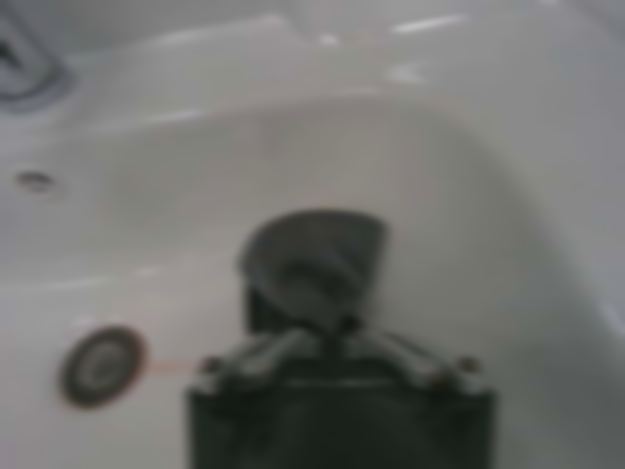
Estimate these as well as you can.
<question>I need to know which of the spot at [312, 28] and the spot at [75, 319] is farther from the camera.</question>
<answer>The spot at [75, 319]</answer>
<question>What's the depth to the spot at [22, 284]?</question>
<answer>~0.293 metres</answer>
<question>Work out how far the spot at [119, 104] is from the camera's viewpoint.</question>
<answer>~0.244 metres</answer>
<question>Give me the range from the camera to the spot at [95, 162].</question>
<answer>~0.240 metres</answer>
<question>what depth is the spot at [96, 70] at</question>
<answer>~0.267 metres</answer>
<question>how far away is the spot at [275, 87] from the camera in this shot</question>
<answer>~0.235 metres</answer>
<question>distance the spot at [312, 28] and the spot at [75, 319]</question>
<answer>~0.277 metres</answer>
